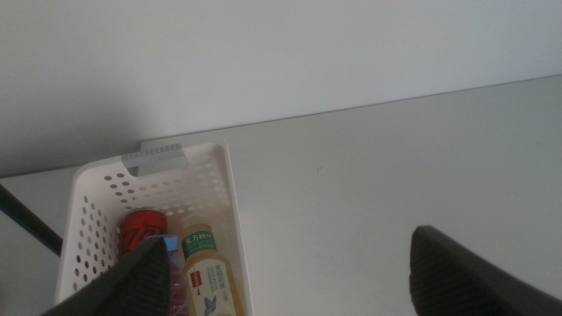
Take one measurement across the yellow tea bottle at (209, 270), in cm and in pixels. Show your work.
Actual size ≈ 5.4 cm
Opposite edges: (183, 276), (230, 267)
Size in pixels = √((230 − 183)² + (276 − 267)²) = 48 px
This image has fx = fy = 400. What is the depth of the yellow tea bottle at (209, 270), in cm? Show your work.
Distance = focal length × actual size / size in pixels = 400 × 5.4 / 48 = 45.0 cm
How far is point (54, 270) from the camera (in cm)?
53.6
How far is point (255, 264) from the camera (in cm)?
52.0
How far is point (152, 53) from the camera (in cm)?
53.7
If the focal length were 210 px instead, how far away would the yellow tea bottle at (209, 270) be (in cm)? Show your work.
Distance = focal length × actual size / size in pixels = 210 × 5.4 / 48 = 23.6 cm
